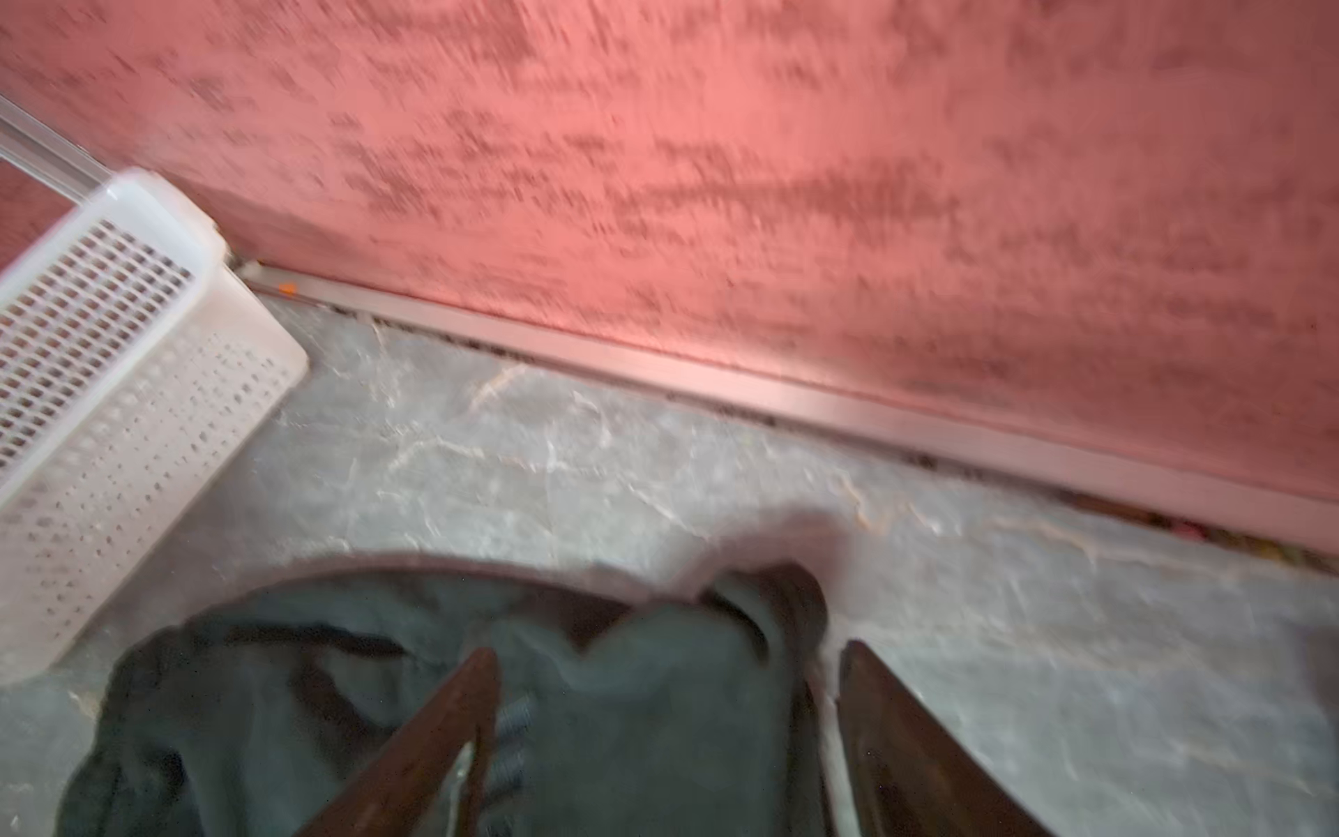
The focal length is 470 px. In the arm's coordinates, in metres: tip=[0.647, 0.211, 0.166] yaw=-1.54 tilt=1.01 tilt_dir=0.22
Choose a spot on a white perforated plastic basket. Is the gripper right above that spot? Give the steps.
White perforated plastic basket: pixel (150, 361)
Going straight down, the gripper lands at: (736, 682)
Gap right in the image ≈ -0.343 m
Gap up in the image ≈ 0.168 m
Image right, in the arm's axes = (cos(yaw), sin(yaw)) = (cos(-1.54), sin(-1.54)) = (0.031, -1.000)
Image up, in the arm's axes = (-sin(yaw), cos(yaw)) = (1.000, 0.031)
Move = gap right * image right + gap up * image up = -0.343 * (0.031, -1.000) + 0.168 * (1.000, 0.031) = (0.157, 0.348) m
Target = tip + move = (0.647, 0.211) + (0.157, 0.348) = (0.804, 0.559) m
Distance to move = sqrt(0.157^2 + 0.348^2) = 0.382 m
Lined up (within 0.02 m)? 0.382 >= 0.02, so no
